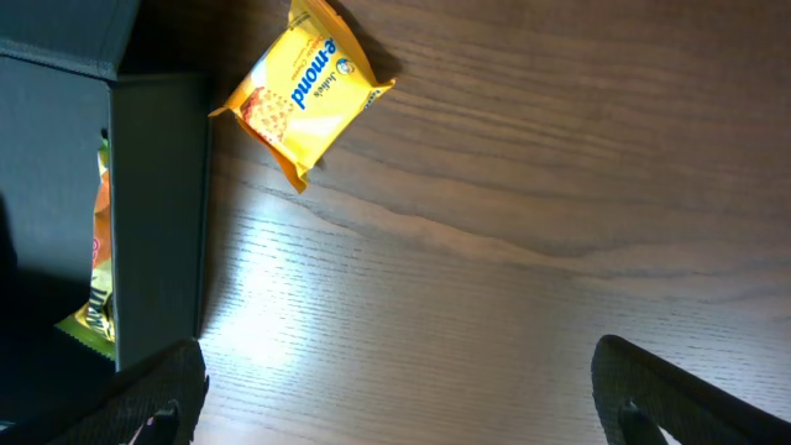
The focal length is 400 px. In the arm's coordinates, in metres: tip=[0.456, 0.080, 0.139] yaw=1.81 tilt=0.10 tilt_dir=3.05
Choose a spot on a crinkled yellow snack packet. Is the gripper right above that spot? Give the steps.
Crinkled yellow snack packet: pixel (309, 87)
Spot straight below the gripper: (385, 198)
Error right in the image ≈ -0.035 m
Error up in the image ≈ 0.062 m
Image right, in the arm's axes = (cos(yaw), sin(yaw)) = (cos(1.81), sin(1.81)) = (-0.237, 0.972)
Image up, in the arm's axes = (-sin(yaw), cos(yaw)) = (-0.972, -0.237)
Move = error right × image right + error up × image up = -0.035 × (-0.237, 0.972) + 0.062 × (-0.972, -0.237) = (-0.052, -0.049) m
Goal = tip + move = (0.456, 0.080) + (-0.052, -0.049) = (0.404, 0.031) m
Distance to move = √((-0.052)² + (-0.049)²) = 0.071 m
Lined up (within 0.02 m)? 0.071 ≥ 0.02, so no
